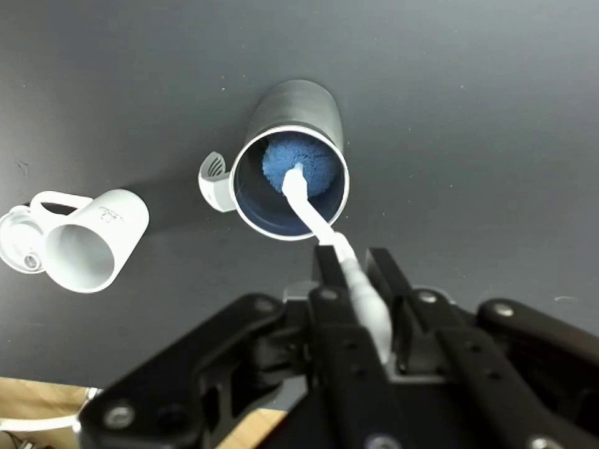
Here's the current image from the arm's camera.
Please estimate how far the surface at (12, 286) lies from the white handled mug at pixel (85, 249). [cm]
Around 20.4 centimetres.

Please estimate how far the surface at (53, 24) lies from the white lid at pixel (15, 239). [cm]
Around 28.2 centimetres.

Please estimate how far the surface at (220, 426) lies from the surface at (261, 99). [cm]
Around 45.9 centimetres.

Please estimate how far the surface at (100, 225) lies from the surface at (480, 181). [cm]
Around 43.4 centimetres.

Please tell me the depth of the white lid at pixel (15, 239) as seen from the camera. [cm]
Around 58.8 centimetres.

